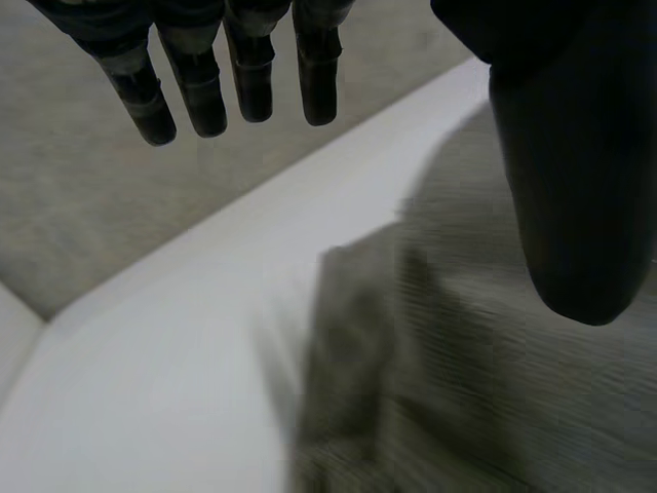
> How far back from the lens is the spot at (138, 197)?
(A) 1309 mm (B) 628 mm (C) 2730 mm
B
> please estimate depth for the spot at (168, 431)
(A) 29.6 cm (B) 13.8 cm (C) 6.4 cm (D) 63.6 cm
A
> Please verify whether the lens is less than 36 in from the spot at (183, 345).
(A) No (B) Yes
B
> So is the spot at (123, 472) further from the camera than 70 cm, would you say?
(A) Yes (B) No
B
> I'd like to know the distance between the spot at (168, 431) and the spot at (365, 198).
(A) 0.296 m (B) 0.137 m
A
